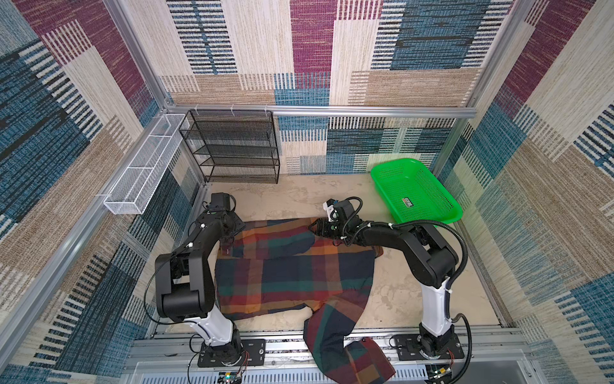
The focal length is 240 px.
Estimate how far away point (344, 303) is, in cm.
82.1
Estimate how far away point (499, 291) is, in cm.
87.1
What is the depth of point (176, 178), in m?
1.03
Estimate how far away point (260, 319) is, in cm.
81.5
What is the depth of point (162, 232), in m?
0.93
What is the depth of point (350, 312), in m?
0.80
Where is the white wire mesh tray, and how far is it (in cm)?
(136, 187), 73.1 cm
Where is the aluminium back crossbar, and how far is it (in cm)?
(469, 111), 96.3 cm
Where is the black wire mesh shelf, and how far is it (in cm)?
(227, 146), 112.8 cm
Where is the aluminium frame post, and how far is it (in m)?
(469, 107), 0.963 m
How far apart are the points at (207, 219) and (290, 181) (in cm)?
61.7
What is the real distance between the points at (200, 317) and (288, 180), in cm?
82.1
